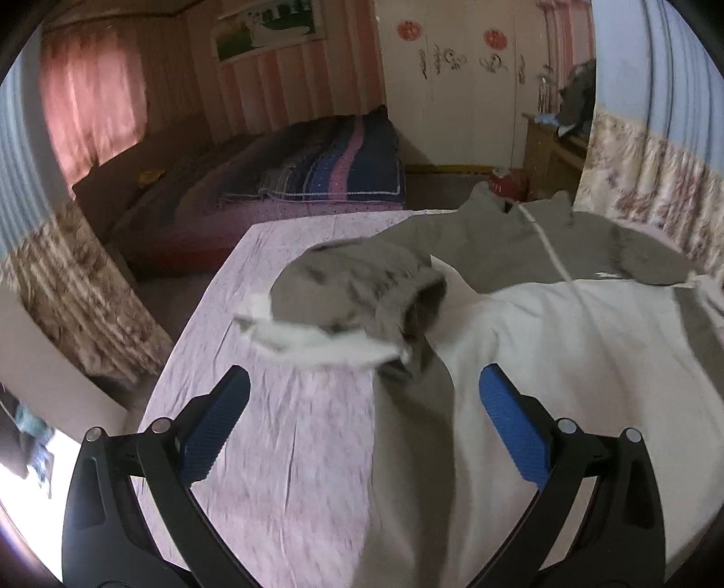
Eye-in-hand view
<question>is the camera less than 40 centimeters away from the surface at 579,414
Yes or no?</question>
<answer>Yes</answer>
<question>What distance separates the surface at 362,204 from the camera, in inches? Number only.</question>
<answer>47.3</answer>
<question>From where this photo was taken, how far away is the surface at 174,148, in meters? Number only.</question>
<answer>2.164</answer>
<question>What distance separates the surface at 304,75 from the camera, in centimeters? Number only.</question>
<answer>226.3</answer>
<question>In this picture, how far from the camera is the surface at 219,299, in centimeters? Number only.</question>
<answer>36.8</answer>
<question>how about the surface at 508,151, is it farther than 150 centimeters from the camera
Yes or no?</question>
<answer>Yes</answer>
